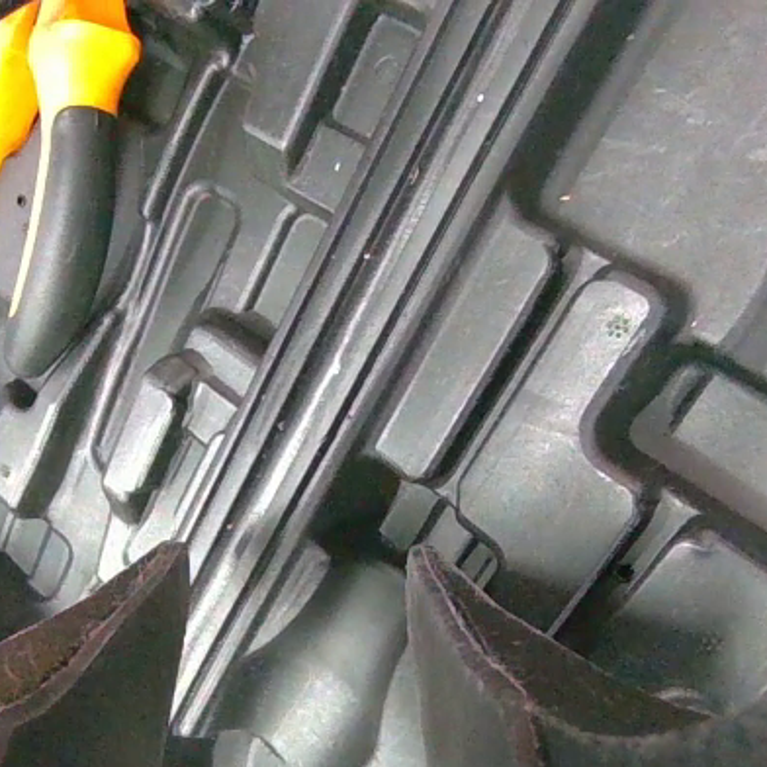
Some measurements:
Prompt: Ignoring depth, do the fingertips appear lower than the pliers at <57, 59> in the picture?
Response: Yep.

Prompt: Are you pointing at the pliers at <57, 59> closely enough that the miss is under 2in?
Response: Nope.

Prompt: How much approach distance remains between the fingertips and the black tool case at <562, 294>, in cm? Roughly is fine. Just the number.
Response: 3

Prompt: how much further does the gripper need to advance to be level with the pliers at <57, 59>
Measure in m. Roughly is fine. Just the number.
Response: 0.09

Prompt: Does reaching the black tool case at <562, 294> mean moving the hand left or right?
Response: right

